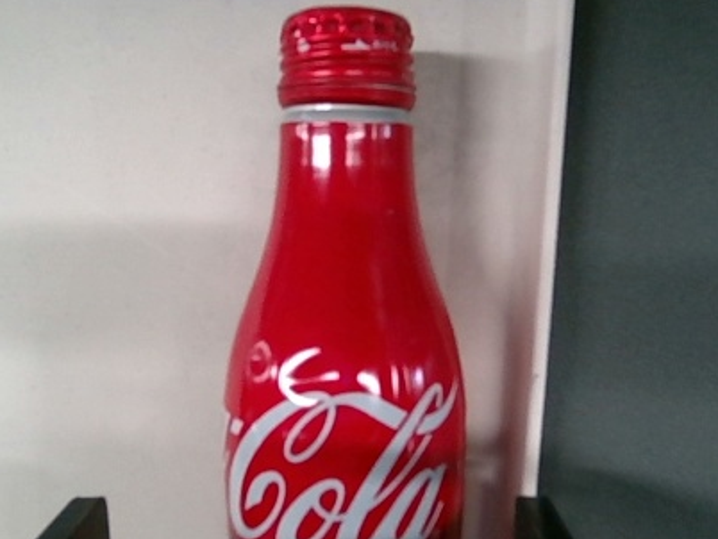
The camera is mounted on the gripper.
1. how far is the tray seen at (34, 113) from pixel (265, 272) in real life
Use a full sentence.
Pixel (265, 272) and the tray seen at (34, 113) sit about 3.9 inches from each other.
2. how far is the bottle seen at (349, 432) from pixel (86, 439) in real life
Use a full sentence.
Pixel (86, 439) and the bottle seen at (349, 432) sit about 4.2 inches from each other.
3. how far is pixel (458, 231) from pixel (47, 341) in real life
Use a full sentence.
Pixel (47, 341) and pixel (458, 231) sit about 4.9 inches from each other.
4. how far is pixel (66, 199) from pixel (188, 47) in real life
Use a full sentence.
Pixel (188, 47) and pixel (66, 199) sit about 2.2 inches from each other.
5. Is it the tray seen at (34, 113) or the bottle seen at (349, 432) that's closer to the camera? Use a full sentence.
Out of the tray seen at (34, 113) and the bottle seen at (349, 432), closest to the camera is the bottle.
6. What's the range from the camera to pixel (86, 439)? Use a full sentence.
The estimated depth of pixel (86, 439) from the camera is 7.9 inches.
